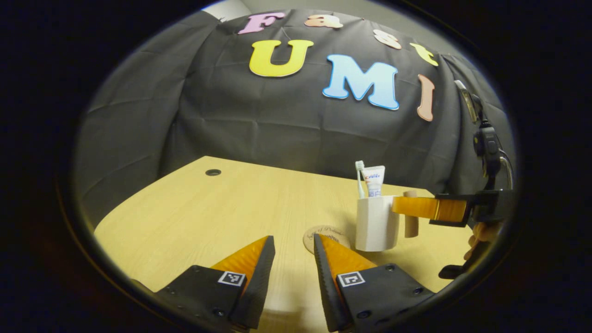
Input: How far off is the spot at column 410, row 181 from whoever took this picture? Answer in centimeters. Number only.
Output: 68.3
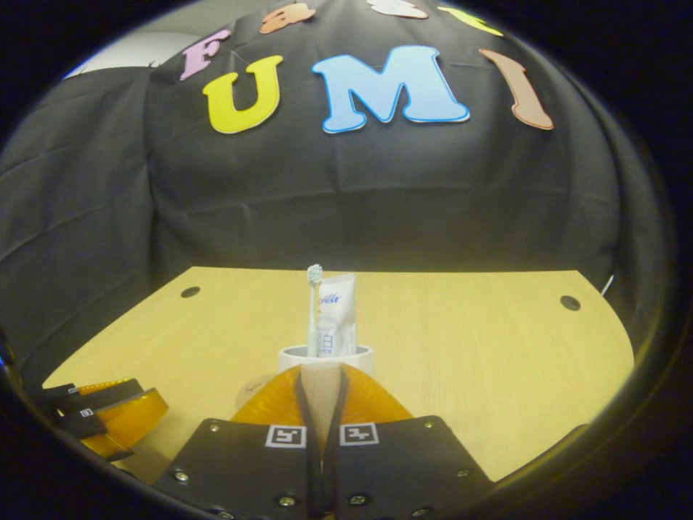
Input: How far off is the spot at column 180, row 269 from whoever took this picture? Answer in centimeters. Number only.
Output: 76.8
